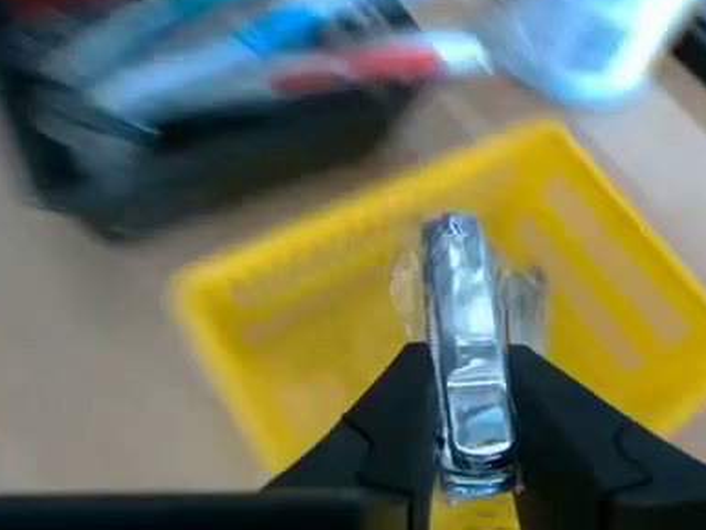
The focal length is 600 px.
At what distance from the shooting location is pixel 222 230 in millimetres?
253

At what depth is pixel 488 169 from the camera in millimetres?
218

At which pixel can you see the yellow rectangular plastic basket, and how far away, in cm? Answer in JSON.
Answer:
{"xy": [606, 323], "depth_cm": 22.8}

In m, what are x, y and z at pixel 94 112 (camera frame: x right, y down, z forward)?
(-0.099, -0.059, 0.241)

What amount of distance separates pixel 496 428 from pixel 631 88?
0.280 metres

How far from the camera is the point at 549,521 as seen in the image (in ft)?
0.246

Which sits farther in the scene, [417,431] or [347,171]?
[347,171]

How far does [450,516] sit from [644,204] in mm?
185

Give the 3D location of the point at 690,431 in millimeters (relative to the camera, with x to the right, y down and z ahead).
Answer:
(139, 69, 229)

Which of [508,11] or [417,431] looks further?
[508,11]

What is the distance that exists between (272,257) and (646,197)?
205 millimetres

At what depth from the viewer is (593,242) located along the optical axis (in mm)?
222

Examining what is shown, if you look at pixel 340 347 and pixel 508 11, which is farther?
pixel 508 11

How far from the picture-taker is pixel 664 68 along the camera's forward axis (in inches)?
13.46

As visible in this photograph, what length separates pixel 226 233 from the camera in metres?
0.252

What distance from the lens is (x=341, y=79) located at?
0.776 ft

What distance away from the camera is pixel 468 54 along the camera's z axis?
0.226 m

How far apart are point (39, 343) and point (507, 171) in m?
0.182
